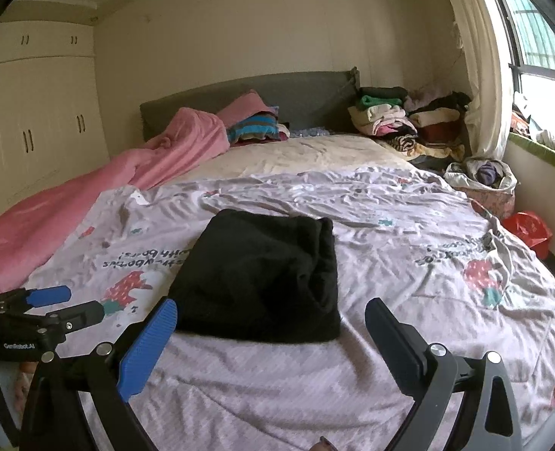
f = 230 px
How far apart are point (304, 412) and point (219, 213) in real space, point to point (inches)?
13.8
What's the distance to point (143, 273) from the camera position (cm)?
36.5
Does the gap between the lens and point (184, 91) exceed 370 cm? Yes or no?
No
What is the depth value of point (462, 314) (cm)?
20.3
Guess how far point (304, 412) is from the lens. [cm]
15.3
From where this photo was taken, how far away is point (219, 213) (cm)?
42.0
